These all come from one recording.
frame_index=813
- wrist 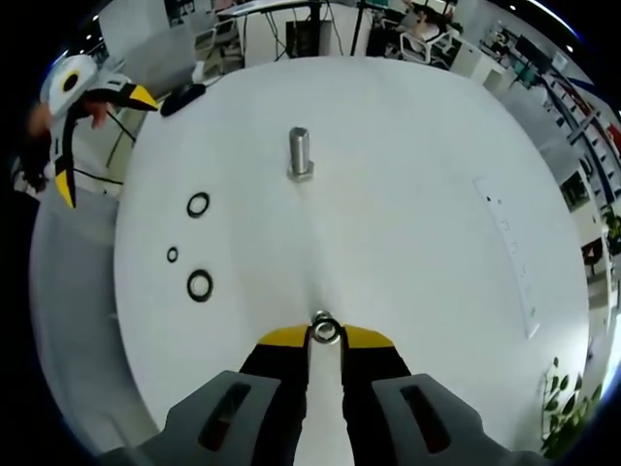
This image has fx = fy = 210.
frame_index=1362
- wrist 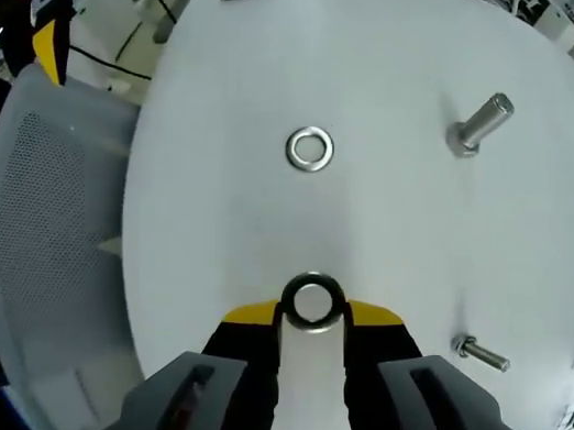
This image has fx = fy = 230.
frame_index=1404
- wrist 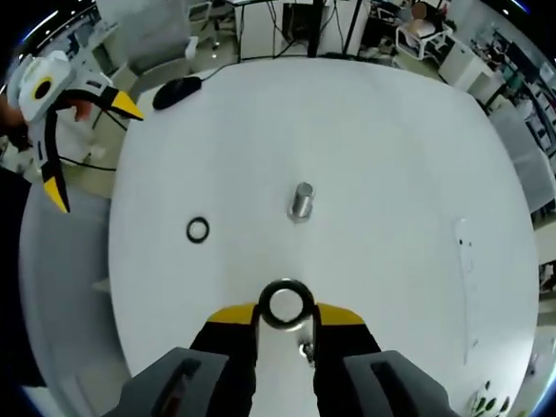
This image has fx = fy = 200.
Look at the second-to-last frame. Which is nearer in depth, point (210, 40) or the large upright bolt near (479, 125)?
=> large upright bolt near (479, 125)
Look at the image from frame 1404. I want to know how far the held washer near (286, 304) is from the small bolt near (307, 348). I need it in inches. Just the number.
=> 2.4
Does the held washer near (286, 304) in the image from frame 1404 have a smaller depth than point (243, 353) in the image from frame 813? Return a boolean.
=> false
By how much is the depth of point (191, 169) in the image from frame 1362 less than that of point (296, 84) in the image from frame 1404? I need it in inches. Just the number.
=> 6.7
